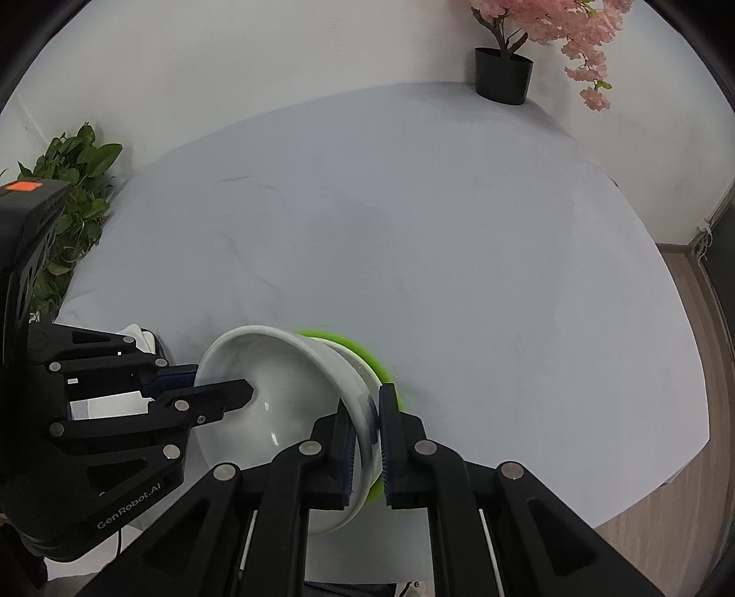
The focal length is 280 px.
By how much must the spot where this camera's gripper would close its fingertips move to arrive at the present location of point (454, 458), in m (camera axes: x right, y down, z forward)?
(0.024, 0.004, -0.054)

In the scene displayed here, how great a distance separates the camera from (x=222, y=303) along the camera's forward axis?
10.06 inches

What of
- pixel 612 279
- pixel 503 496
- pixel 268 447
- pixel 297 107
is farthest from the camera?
pixel 297 107

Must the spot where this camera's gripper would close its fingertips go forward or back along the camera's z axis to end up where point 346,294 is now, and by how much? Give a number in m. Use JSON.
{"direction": "forward", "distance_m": 0.114}

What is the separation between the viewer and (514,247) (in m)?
0.248

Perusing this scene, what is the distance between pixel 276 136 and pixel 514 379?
520mm

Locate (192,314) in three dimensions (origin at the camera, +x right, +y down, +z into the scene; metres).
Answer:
(-0.185, -0.008, 0.254)

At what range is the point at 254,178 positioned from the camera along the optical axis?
1.148ft

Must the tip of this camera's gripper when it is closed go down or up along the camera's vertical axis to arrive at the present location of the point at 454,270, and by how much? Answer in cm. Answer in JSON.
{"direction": "up", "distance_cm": 8.2}

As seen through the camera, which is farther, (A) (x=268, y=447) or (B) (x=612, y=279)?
(B) (x=612, y=279)

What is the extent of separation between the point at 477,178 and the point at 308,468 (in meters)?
0.345

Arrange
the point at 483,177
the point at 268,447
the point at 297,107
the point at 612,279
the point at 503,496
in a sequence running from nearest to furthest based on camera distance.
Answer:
the point at 503,496 < the point at 268,447 < the point at 612,279 < the point at 483,177 < the point at 297,107

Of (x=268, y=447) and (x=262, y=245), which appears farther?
(x=262, y=245)

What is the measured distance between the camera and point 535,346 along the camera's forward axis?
20.5 centimetres

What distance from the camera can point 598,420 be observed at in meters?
0.170

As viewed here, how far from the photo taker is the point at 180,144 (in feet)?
1.747

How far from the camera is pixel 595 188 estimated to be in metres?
0.277

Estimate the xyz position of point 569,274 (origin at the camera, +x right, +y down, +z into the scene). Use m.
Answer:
(0.195, -0.046, 0.228)

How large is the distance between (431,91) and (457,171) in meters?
0.356

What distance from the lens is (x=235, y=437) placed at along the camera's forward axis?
14.6 centimetres

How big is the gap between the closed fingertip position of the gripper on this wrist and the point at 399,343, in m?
0.095

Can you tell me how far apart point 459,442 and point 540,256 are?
193mm

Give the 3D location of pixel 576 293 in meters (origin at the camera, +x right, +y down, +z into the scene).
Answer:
(0.196, -0.027, 0.219)

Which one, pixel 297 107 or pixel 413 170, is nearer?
pixel 413 170

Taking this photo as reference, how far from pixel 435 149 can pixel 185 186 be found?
425 mm

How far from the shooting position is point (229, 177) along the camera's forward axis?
0.367 metres

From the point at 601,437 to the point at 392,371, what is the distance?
7.53 inches
